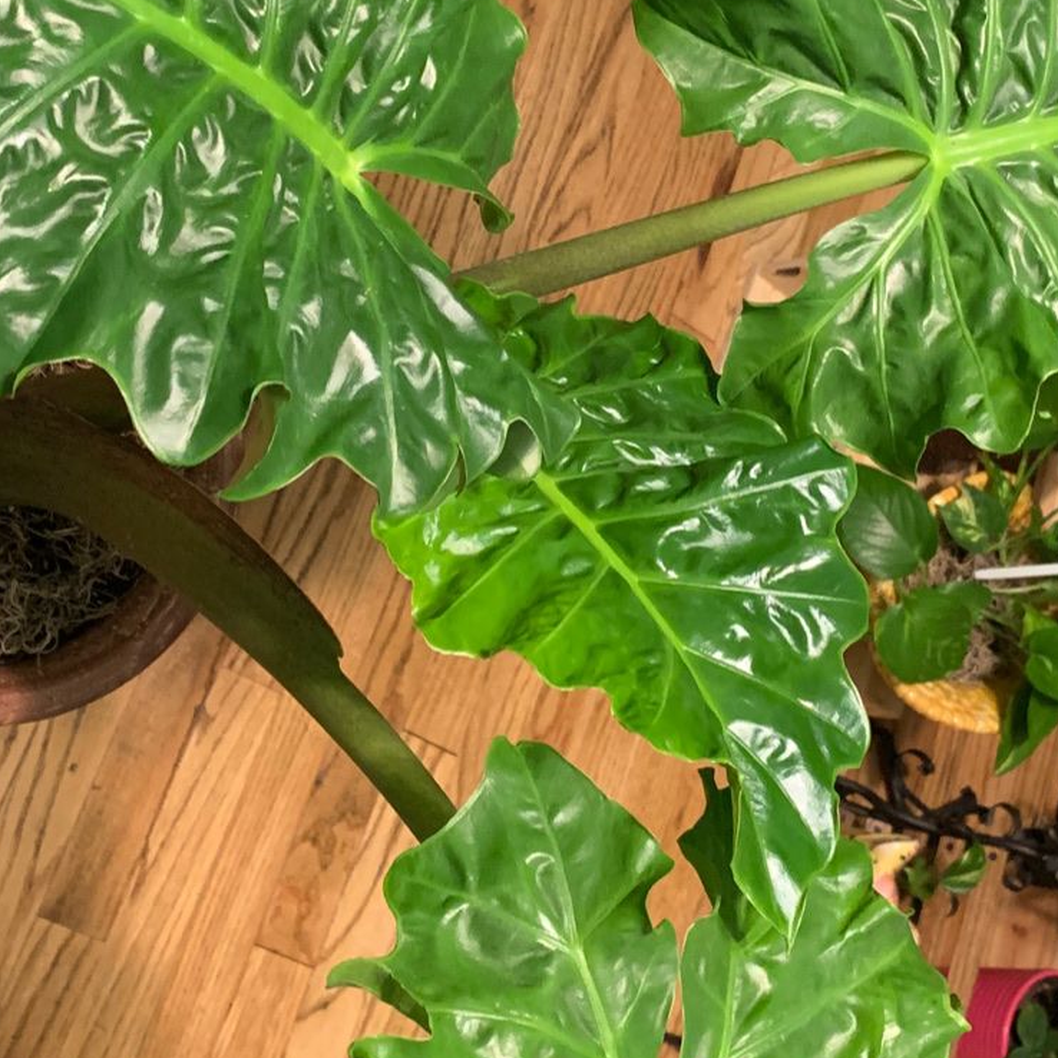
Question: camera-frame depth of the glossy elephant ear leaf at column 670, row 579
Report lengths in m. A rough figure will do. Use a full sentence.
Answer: The distance from the camera to the glossy elephant ear leaf at column 670, row 579 comes out to 1.4 m.

